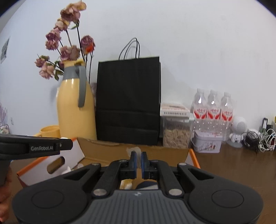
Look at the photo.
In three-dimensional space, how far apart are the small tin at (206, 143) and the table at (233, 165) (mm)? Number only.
129
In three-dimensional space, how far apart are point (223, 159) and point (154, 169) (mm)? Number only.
391
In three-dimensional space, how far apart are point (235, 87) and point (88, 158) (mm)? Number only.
656
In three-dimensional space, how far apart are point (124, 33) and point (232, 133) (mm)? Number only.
681
